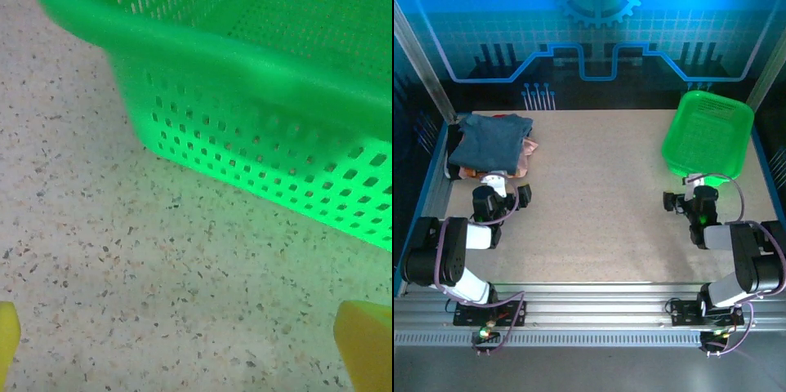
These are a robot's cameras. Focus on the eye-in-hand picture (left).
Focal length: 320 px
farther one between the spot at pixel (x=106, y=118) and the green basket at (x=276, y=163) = spot at pixel (x=106, y=118)
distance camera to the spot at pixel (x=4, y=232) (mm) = 153
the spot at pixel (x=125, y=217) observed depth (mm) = 165
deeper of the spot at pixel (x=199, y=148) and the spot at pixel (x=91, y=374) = spot at pixel (x=199, y=148)
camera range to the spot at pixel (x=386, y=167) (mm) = 118
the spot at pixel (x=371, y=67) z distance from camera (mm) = 256
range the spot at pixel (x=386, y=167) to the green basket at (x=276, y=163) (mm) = 42
